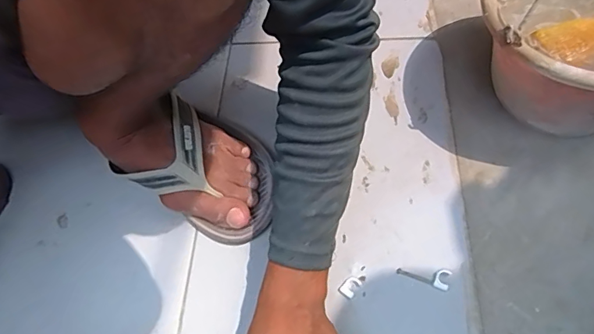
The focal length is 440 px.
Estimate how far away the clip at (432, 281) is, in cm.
44.2
